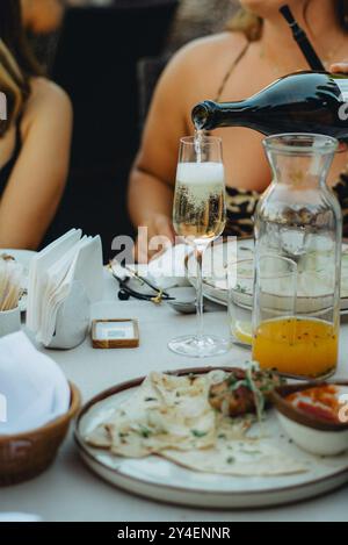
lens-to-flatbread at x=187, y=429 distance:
1.033m
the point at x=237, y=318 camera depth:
1.267m
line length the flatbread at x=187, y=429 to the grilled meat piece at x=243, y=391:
0.060m
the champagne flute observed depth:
1.263m
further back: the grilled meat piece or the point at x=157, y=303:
the point at x=157, y=303
